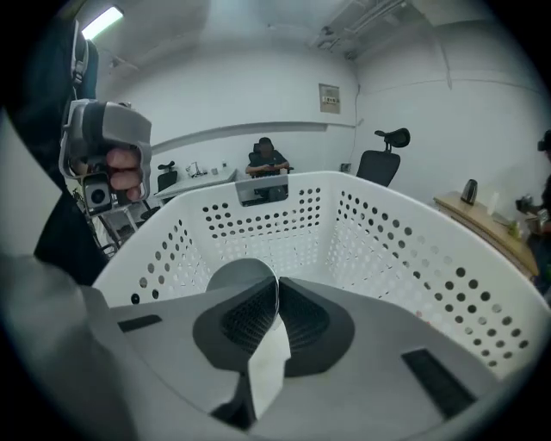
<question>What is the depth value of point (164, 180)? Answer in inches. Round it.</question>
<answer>76 inches</answer>
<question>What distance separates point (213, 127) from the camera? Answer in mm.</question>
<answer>1837 millimetres</answer>
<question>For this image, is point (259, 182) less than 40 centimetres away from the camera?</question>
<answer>Yes</answer>
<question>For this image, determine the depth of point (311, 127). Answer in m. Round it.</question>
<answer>2.19 metres</answer>
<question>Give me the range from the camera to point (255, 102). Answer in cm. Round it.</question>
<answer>177 centimetres</answer>
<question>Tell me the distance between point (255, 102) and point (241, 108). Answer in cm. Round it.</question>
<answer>26 centimetres</answer>
